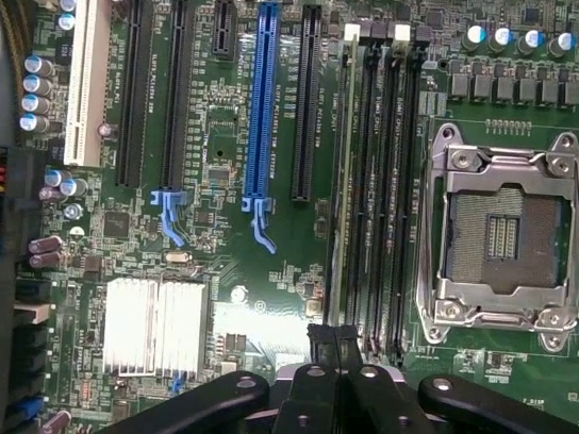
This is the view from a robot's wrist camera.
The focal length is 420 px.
Edge to edge, the heatsink at pixel (156, 321) spans 4 cm.
The camera sees the motherboard at a depth of 20 cm.
